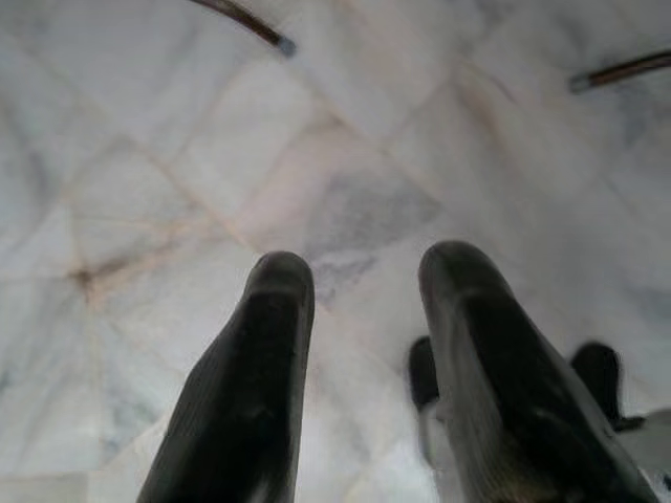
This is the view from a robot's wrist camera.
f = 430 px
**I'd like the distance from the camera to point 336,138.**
About 27 in

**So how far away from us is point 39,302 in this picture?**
About 27 in

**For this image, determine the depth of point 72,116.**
About 31 in

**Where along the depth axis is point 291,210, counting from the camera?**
About 27 in

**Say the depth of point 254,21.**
About 26 in

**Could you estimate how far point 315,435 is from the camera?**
About 26 in

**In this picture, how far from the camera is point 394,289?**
About 26 in

